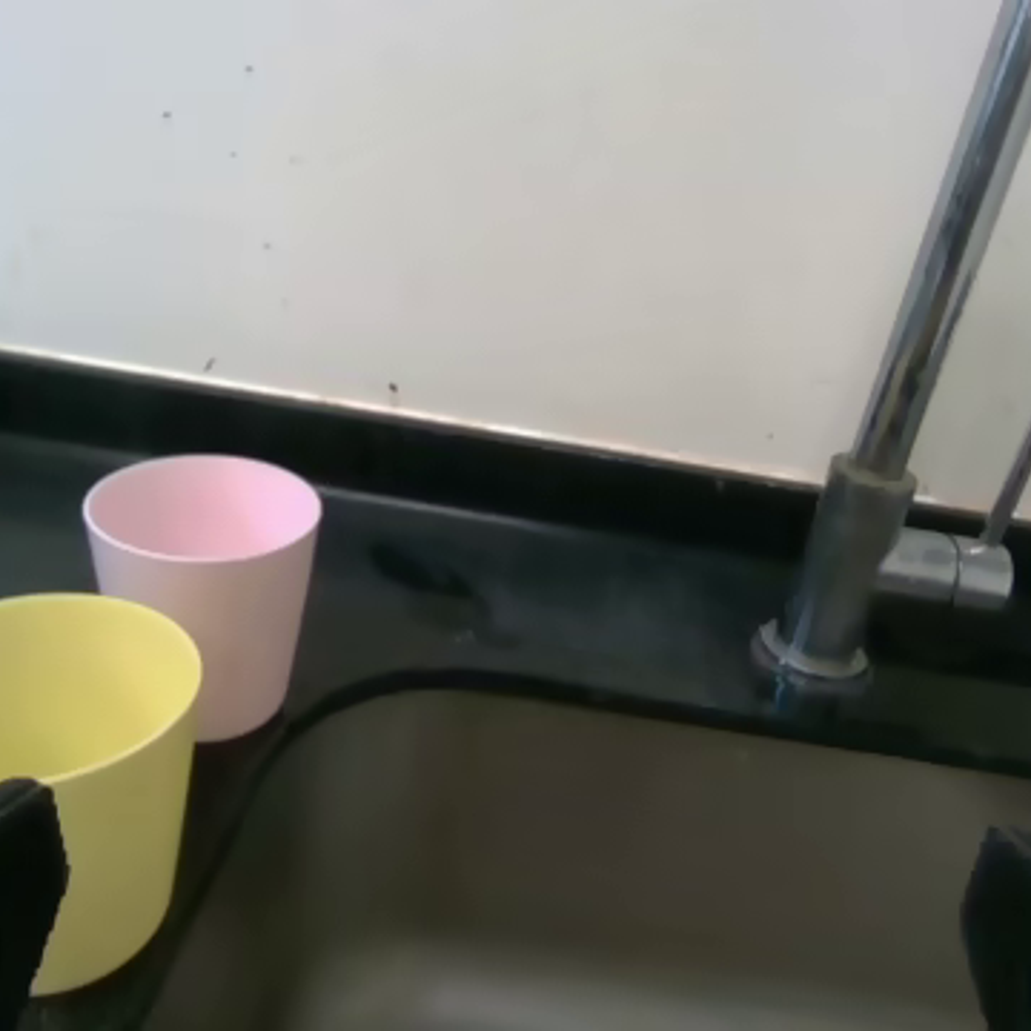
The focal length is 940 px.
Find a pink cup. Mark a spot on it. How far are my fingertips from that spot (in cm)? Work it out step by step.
Where the fingertips would meet: at (517, 857), depth ≈ 9.7 cm
Pink cup: at (204, 519), depth ≈ 34.4 cm
Forward = object depth - fingertip depth = 34.4 - 9.7 = 24.7 cm
Right of the fingertips ≈ -11.4 cm
Down from the fingertips ≈ -3.6 cm
Total distance = √(forward² + right² + down²) = √(24.7² + (-11.4)² + (-3.6)²) = 27.4 cm
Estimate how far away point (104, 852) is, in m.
0.226
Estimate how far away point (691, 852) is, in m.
0.362
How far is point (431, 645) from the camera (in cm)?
40.1
